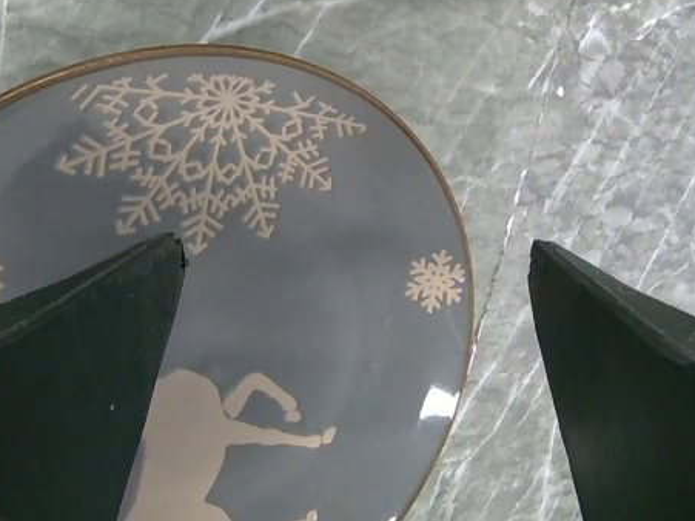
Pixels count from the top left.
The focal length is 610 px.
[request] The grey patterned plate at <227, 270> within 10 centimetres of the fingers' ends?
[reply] Yes.
